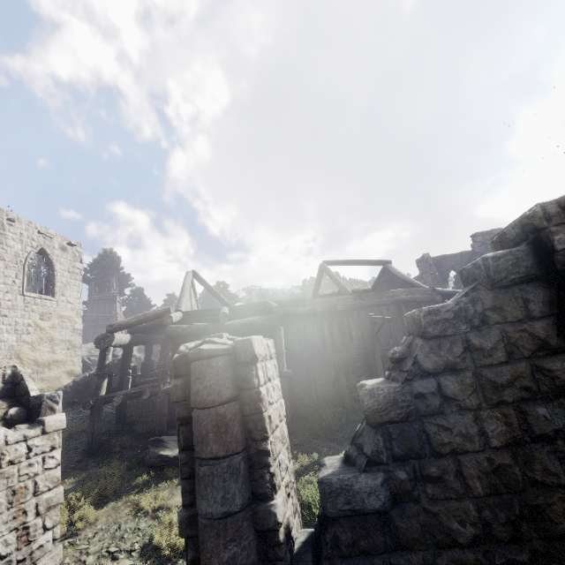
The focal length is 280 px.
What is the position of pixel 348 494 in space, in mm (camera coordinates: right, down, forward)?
(829, 2676, 3561)

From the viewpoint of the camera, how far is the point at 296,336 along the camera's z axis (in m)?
14.1

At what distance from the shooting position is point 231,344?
409 centimetres

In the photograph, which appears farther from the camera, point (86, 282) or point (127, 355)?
point (86, 282)

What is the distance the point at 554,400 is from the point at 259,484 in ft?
12.4

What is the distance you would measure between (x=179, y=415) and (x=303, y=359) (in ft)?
34.0

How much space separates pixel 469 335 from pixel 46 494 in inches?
303

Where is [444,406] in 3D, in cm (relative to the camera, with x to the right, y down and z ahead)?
(207, 159, 362)

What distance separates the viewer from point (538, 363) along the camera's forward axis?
3.52 m

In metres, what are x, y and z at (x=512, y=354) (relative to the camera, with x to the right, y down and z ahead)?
(2.93, 0.92, 3.60)

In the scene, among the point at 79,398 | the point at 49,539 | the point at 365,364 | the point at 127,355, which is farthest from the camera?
the point at 79,398

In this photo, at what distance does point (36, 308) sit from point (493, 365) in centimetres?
2045

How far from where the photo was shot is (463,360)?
3.69 metres

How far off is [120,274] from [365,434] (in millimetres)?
47699

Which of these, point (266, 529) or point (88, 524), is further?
point (88, 524)

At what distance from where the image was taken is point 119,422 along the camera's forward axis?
12.5m

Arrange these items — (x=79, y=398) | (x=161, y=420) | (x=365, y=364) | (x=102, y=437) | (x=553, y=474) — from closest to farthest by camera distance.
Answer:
(x=553, y=474)
(x=161, y=420)
(x=102, y=437)
(x=365, y=364)
(x=79, y=398)

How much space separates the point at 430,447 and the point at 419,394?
0.63 m

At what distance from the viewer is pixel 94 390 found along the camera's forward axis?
413 inches

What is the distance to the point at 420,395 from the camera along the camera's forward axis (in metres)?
3.69

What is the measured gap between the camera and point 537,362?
3529mm

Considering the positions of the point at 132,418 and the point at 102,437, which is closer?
the point at 102,437

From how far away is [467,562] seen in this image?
3248 mm
